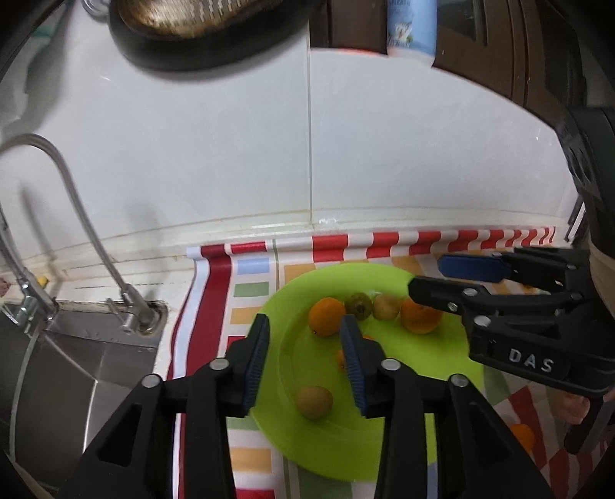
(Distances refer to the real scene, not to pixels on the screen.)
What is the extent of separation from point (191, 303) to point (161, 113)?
218 mm

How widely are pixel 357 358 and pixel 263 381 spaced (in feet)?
0.40

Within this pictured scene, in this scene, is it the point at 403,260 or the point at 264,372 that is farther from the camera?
the point at 403,260

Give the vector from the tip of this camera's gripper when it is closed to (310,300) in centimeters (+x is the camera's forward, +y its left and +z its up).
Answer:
(10.7, -0.6, -0.5)

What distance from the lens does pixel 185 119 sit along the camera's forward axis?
18.8cm

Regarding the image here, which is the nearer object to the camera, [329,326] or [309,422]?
[309,422]

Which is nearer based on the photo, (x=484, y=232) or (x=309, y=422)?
(x=309, y=422)

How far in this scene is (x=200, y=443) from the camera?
0.04 meters

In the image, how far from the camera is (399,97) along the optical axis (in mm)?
191

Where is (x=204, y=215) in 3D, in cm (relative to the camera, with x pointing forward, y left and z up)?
(26.7, 12.3, 5.6)

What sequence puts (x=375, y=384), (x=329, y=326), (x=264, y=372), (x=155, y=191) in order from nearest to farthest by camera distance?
(x=375, y=384) → (x=264, y=372) → (x=329, y=326) → (x=155, y=191)

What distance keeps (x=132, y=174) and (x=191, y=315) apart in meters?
0.18

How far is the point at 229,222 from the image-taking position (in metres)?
0.28

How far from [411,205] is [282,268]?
0.619 ft

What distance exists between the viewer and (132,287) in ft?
0.71

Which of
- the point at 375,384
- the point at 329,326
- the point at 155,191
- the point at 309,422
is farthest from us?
the point at 155,191

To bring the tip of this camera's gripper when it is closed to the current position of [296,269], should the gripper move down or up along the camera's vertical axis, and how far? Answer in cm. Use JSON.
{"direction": "up", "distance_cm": 2.5}

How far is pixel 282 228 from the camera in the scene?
0.927 ft

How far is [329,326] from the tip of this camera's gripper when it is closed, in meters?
0.08

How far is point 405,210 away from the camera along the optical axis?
0.29 metres

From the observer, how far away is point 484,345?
0.07 m

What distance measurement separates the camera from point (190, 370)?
18.5 centimetres

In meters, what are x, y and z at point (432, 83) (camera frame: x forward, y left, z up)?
(0.176, -0.140, 0.196)

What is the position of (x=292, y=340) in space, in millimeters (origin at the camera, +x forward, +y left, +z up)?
(208, 11, -73)

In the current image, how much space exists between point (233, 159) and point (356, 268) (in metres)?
0.18

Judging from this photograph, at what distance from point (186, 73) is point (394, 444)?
0.29 metres

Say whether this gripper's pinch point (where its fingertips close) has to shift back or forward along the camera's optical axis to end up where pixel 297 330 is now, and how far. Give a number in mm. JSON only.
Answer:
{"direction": "forward", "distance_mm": 86}
